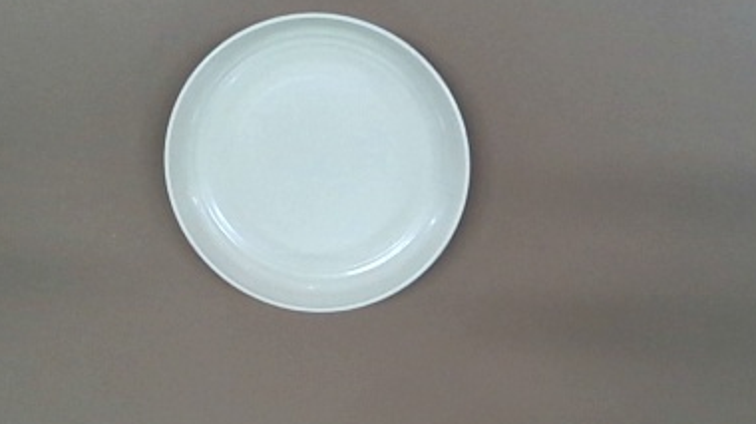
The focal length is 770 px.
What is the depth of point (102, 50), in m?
0.506
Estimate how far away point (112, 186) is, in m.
0.535
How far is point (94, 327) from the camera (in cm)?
56.9
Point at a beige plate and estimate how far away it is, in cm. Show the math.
Location: (315, 162)
Edge pixels: (164, 163), (470, 163)
Apparent span = 470 - 164 = 306 px
Physical span ≈ 20.1 cm
Depth = focal length · physical span / apparent span = 770 · 20.1 / 306 = 50.6 cm
